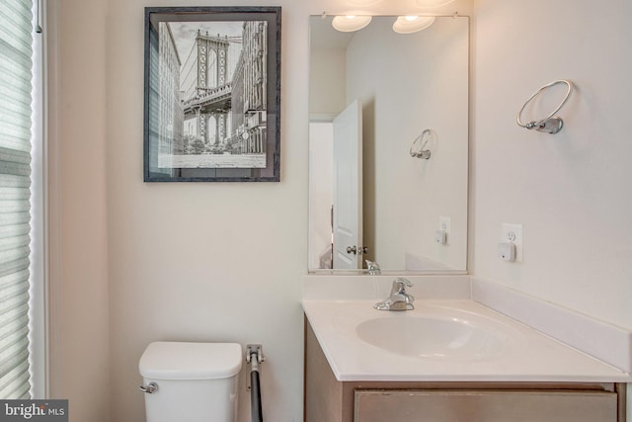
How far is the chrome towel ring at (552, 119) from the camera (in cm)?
99.1
